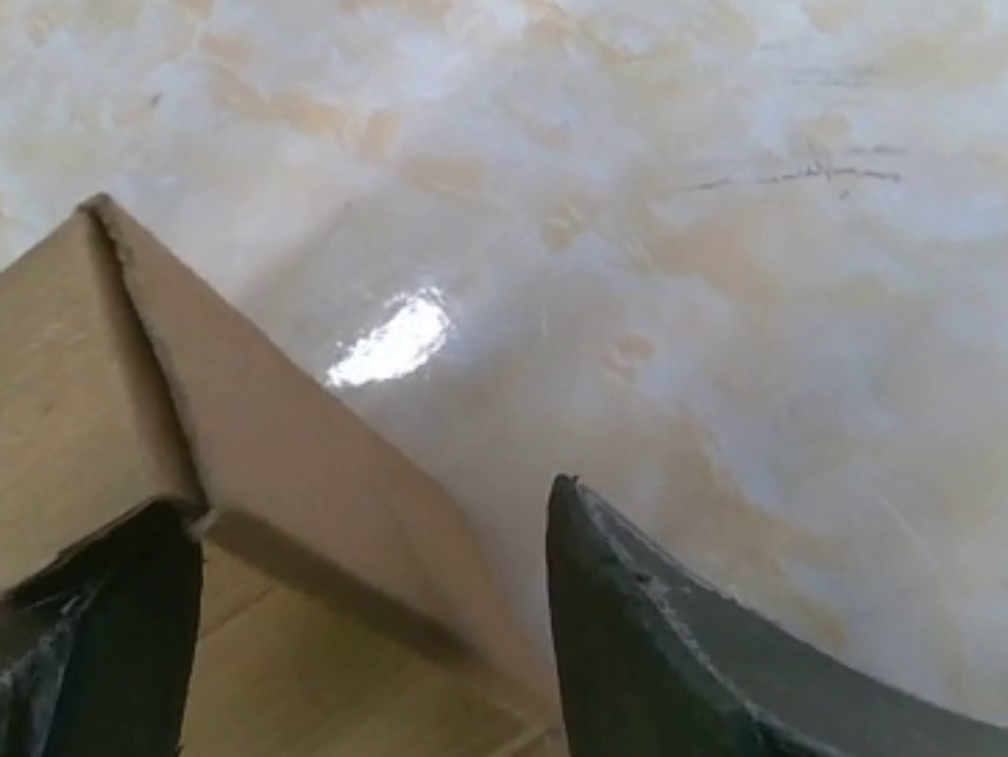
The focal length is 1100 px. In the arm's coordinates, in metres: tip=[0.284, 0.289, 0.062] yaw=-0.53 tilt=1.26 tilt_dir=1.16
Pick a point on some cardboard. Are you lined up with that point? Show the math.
Cardboard: at (98, 388)
Where the gripper would land if it went straight down: (376, 510)
Offset right in the picture ≈ -0.012 m
Offset up in the picture ≈ 0.003 m
Picture right, in the arm's axes = (cos(yaw), sin(yaw)) = (cos(-0.53), sin(-0.53)) = (0.863, -0.506)
Picture up, in the arm's axes = (-sin(yaw), cos(yaw)) = (0.506, 0.863)
Move = offset right × picture right + offset up × picture up = -0.012 × (0.863, -0.506) + 0.003 × (0.506, 0.863) = (-0.009, 0.009) m
Goal = tip + move = (0.284, 0.289) + (-0.009, 0.009) = (0.275, 0.298) m
Distance to move = √((-0.009)² + 0.009²) = 0.013 m
Lined up (within 0.02 m)? 0.013 < 0.02, so yes
